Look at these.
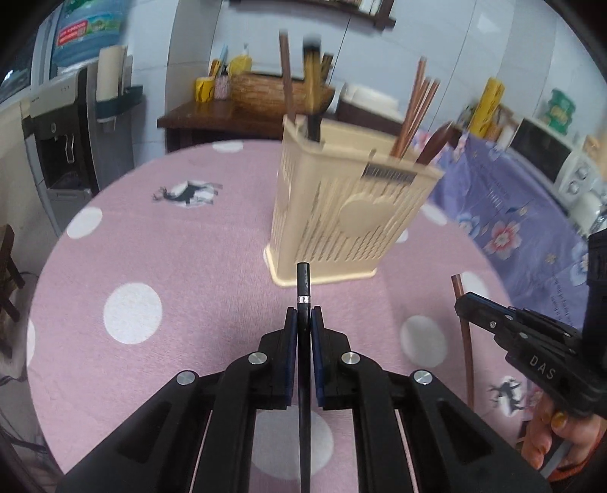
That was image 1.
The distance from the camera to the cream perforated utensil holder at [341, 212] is 18.5 cm.
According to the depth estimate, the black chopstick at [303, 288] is 13.1 cm from the camera.
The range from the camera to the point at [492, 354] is 23.6 cm.
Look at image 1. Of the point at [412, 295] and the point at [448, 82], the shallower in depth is the point at [412, 295].
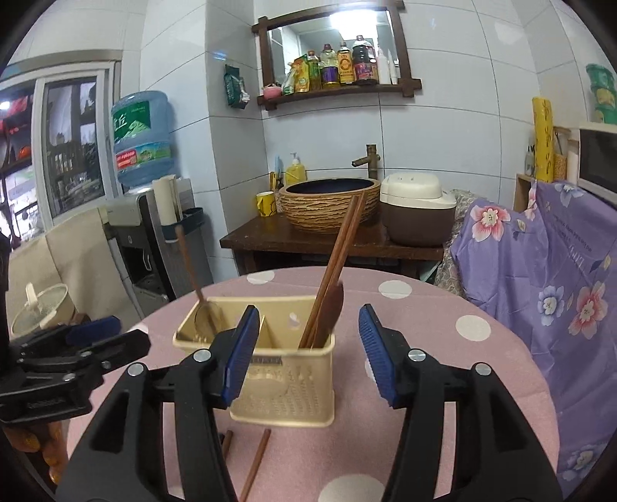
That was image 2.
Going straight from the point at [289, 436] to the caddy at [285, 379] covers 11.8 cm.
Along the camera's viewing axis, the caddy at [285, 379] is 18.1 cm out.
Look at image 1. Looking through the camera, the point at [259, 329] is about 20.8 cm away.
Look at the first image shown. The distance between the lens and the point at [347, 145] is 20.9 cm.
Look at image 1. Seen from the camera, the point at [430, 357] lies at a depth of 22.1 cm.
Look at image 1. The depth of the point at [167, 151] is 71.7 cm.
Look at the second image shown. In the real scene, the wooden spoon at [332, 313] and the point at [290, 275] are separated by 40.5 cm, point to point.
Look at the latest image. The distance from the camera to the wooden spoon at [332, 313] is 17.8 cm.
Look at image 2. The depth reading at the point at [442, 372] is 6.8 cm.
